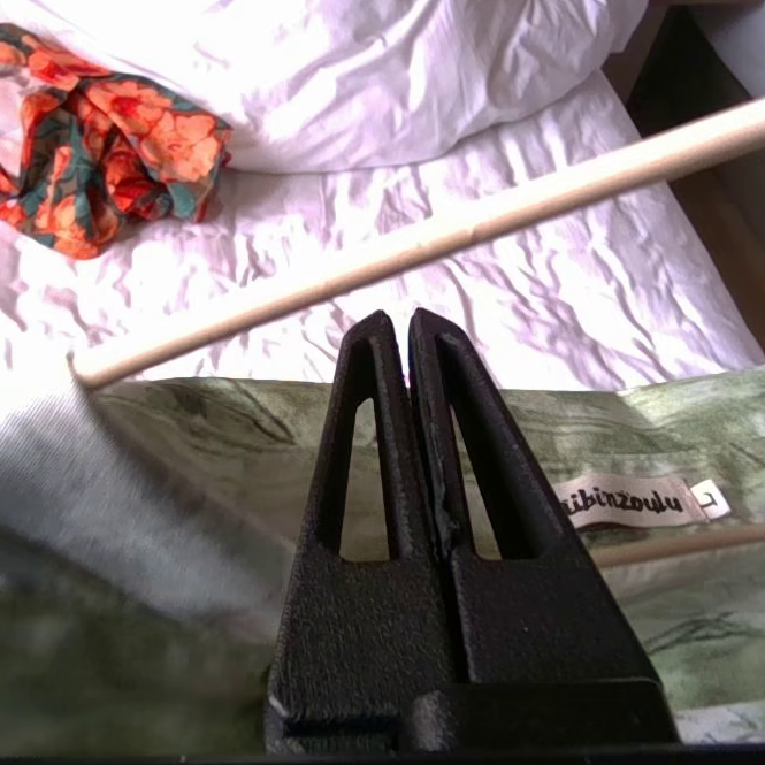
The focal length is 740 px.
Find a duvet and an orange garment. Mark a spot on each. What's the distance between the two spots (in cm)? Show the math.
Duvet: pixel (289, 50), depth ≈ 85.9 cm
Orange garment: pixel (60, 136), depth ≈ 82.6 cm
Offset across the image ≈ 27.9 cm
Depth offset = 85.9 - 82.6 = 3.3 cm
Distance = √(offset across the image² + depth offset²) = √(27.9² + 3.3²) = 28.1 cm
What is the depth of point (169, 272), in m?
0.862
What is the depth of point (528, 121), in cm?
104.5
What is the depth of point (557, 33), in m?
1.003
